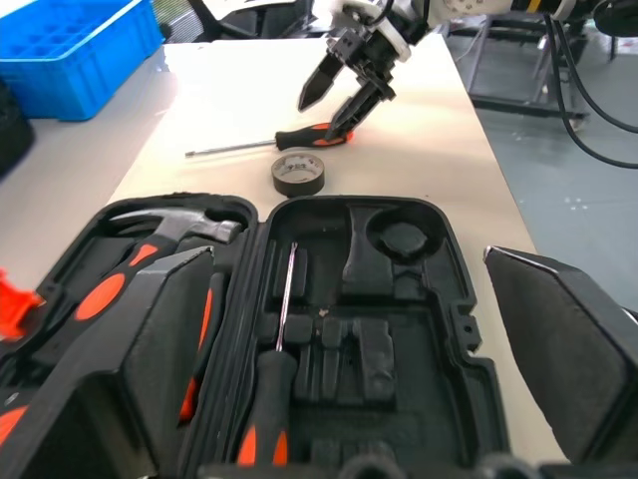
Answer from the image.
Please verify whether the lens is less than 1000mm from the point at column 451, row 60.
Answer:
yep
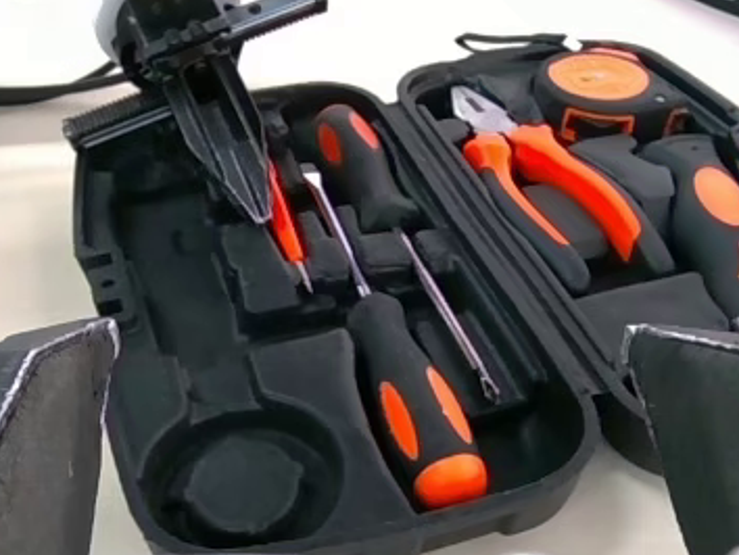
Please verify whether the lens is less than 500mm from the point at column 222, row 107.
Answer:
yep
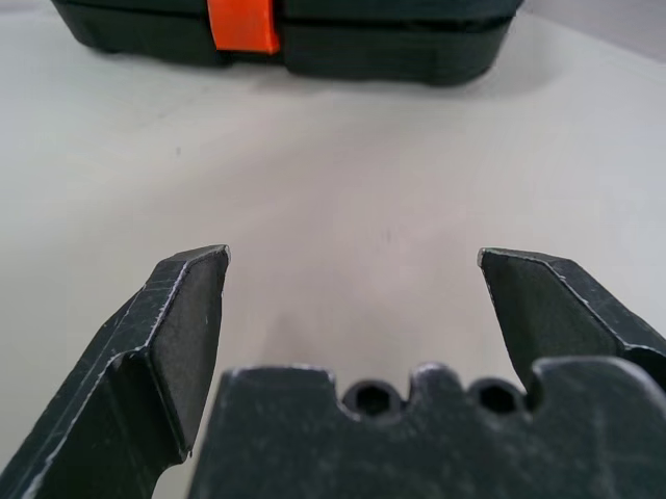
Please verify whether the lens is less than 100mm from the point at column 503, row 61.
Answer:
nope
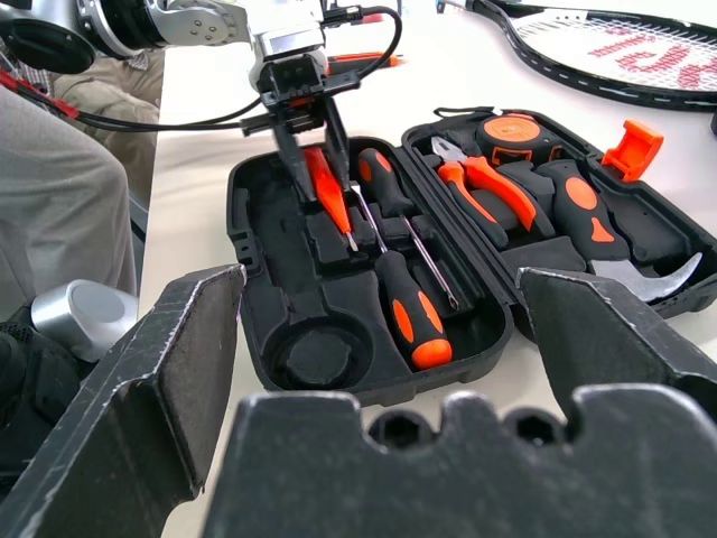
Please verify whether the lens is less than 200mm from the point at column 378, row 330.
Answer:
nope
